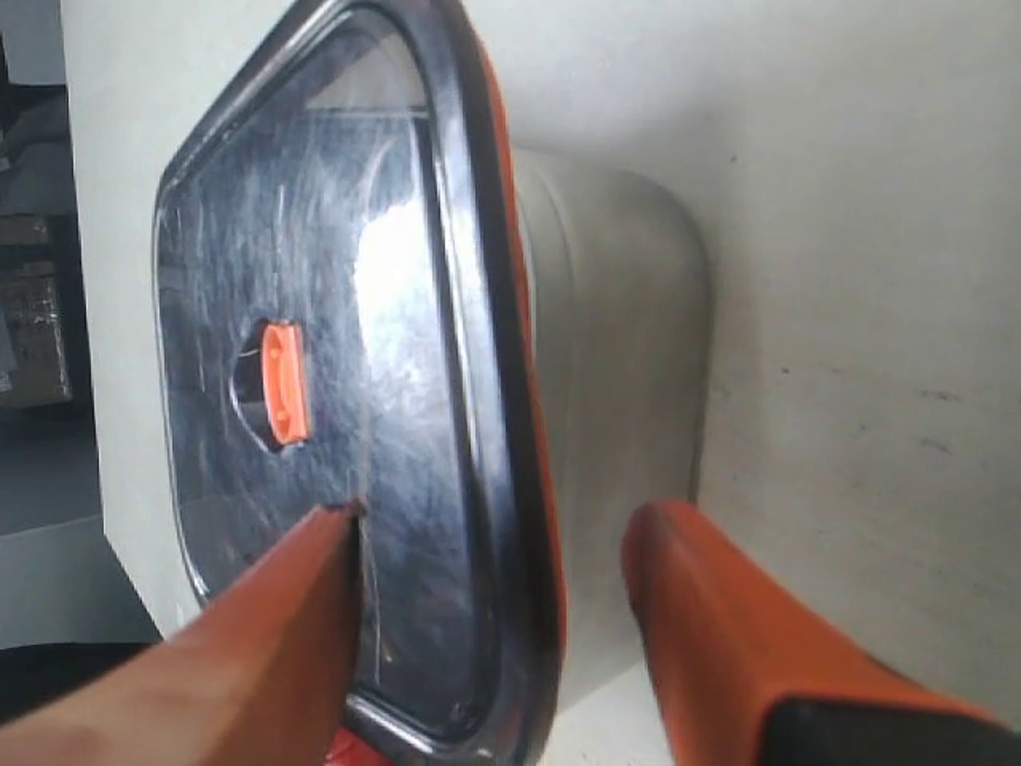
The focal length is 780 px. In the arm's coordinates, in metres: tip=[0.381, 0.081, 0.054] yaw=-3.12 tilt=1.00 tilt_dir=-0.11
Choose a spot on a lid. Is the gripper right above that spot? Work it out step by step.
Lid: pixel (339, 256)
Where the gripper would land: (521, 554)
Offset right in the image ≈ -0.057 m
Offset up in the image ≈ 0.040 m
Image right, in the arm's axes = (cos(yaw), sin(yaw)) = (cos(-3.12), sin(-3.12)) = (-1.000, -0.022)
Image up, in the arm's axes = (-sin(yaw), cos(yaw)) = (0.022, -1.000)
Move = offset right × image right + offset up × image up = -0.057 × (-1.000, -0.022) + 0.040 × (0.022, -1.000) = (0.058, -0.039) m
New position = tip + move = (0.381, 0.081) + (0.058, -0.039) = (0.439, 0.042) m
Distance to move = √(0.058² + (-0.039)²) = 0.070 m
Lined up (within 0.02 m)? 0.070 ≥ 0.02, so no
